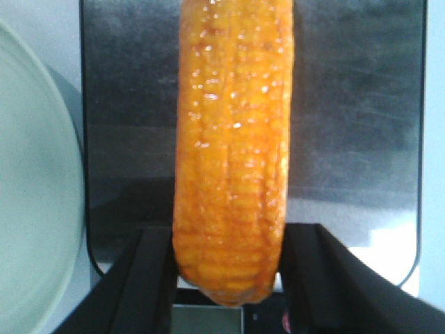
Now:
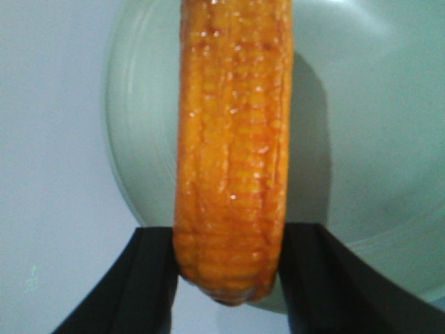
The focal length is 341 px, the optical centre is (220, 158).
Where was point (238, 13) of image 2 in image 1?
moved
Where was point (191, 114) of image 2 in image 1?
moved
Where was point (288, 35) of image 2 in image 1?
moved
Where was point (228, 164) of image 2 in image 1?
moved
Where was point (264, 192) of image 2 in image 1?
moved
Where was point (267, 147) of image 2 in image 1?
moved
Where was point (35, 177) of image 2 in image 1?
out of view
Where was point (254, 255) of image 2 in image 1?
moved
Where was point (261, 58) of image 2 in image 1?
moved
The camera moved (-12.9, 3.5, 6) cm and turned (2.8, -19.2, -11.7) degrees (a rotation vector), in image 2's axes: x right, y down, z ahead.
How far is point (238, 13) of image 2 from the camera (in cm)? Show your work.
In image 1: it moved, so can't triangulate
Depth by eye ≈ 9.3 cm
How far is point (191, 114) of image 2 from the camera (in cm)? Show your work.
In image 1: it moved, so can't triangulate
Depth by eye ≈ 9.7 cm
